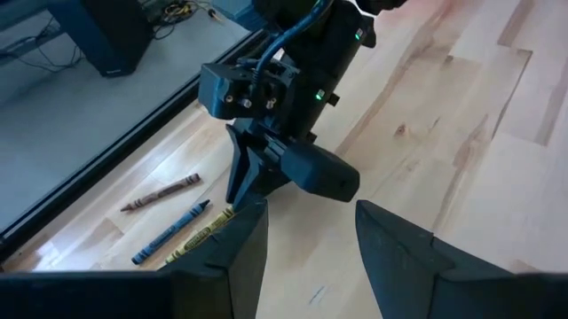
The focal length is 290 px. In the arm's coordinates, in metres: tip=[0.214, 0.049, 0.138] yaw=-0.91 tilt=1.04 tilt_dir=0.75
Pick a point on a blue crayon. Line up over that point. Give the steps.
Blue crayon: at (198, 209)
Where the gripper would land: (326, 305)
Gap right in the image ≈ -0.124 m
Gap up in the image ≈ 0.094 m
Image right, in the arm's axes = (cos(yaw), sin(yaw)) = (cos(-0.91), sin(-0.91)) = (0.614, -0.790)
Image up, in the arm's axes = (-sin(yaw), cos(yaw)) = (0.790, 0.614)
Move = gap right × image right + gap up × image up = -0.124 × (0.614, -0.790) + 0.094 × (0.790, 0.614) = (-0.002, 0.156) m
Target = tip + move = (0.214, 0.049) + (-0.002, 0.156) = (0.212, 0.205) m
Distance to move = √((-0.002)² + 0.156²) = 0.156 m
Lined up to begin with (within 0.02 m)? 0.156 ≥ 0.02, so no
